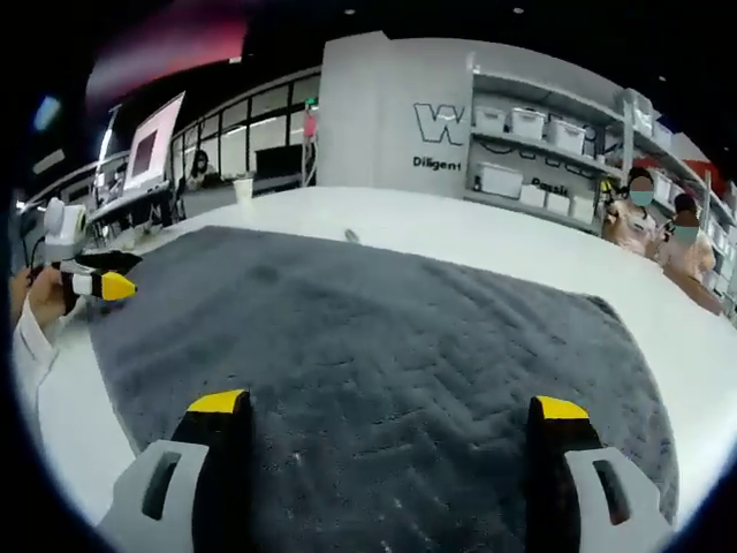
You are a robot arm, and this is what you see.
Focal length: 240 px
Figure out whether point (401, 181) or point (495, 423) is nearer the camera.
point (495, 423)
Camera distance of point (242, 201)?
68.9 cm
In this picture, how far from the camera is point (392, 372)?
14.1 cm
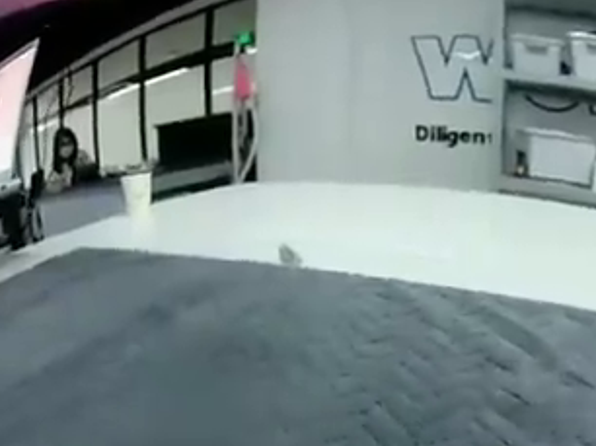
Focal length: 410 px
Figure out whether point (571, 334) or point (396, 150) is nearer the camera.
point (571, 334)
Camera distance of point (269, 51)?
287.2 cm
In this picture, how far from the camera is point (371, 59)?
266.0 cm
